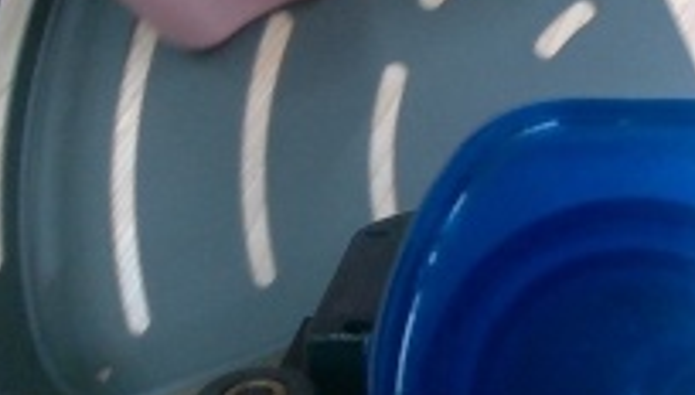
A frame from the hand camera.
The actual distance between the spot at pixel (359, 263) and the spot at pixel (301, 90) is close to 0.149 meters.
The photo places the spot at pixel (427, 270) at a depth of 0.071 meters.
The distance from the camera to the spot at pixel (151, 352) is 0.232 meters.
Measured from the camera, the spot at pixel (597, 311) is 0.067 meters away.
The spot at pixel (359, 263) has a depth from the camera of 0.098 meters.
The depth at the spot at pixel (301, 90) is 0.240 meters.
The distance of the spot at pixel (597, 311) from the spot at pixel (151, 352) is about 0.187 meters.
